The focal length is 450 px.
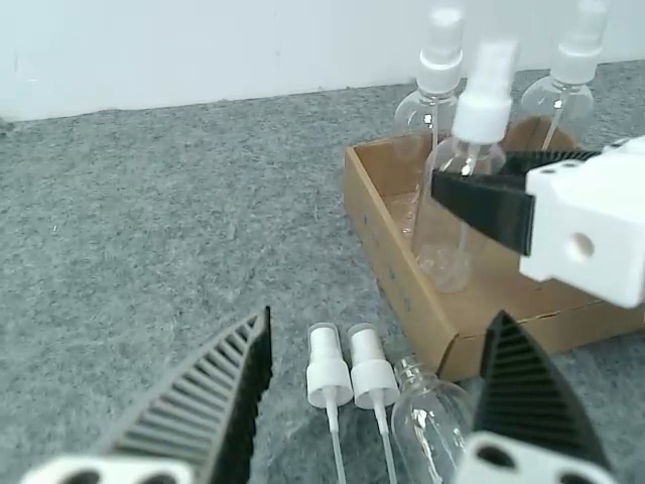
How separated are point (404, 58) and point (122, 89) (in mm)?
314

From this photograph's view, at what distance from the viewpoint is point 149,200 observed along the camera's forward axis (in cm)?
39.2

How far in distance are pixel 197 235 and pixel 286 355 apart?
0.419 ft

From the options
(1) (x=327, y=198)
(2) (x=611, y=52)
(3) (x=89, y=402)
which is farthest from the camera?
(2) (x=611, y=52)

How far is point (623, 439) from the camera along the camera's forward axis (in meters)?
0.243

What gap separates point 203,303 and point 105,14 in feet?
1.037

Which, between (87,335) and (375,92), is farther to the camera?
(375,92)

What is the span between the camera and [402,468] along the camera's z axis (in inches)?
9.49

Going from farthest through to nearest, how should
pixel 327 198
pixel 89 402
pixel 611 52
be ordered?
pixel 611 52, pixel 327 198, pixel 89 402

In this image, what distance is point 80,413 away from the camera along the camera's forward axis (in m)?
0.277

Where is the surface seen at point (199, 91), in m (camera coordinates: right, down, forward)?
(-0.137, -0.172, 0.509)

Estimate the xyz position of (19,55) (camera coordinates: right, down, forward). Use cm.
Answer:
(-30.4, -19.1, 45.7)

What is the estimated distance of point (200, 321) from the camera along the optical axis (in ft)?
1.025

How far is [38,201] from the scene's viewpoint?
0.397m

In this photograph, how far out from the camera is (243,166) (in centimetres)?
41.9

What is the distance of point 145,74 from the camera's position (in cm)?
48.7

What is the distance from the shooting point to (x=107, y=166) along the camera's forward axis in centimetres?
42.5

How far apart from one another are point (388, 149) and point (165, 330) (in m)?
0.213

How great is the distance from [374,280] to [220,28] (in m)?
0.314

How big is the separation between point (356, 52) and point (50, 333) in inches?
15.81

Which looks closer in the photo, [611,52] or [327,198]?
[327,198]

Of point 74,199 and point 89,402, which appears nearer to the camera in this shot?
point 89,402

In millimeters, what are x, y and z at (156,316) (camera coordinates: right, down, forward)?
(-114, 49, 316)
